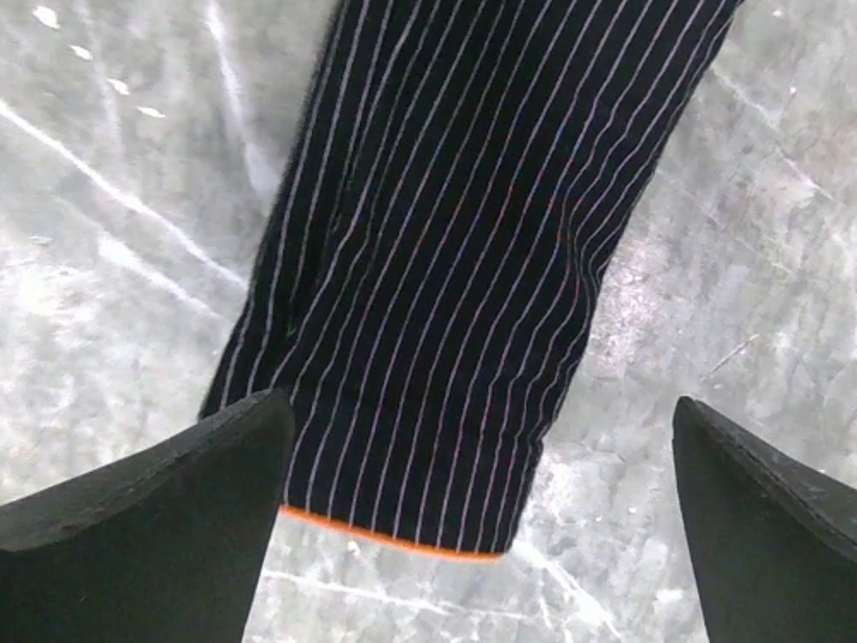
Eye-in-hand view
**How far does the striped garment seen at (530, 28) lie from the point of view of this shot? Roughly is fine. Write numbers in words.**
Seven inches.

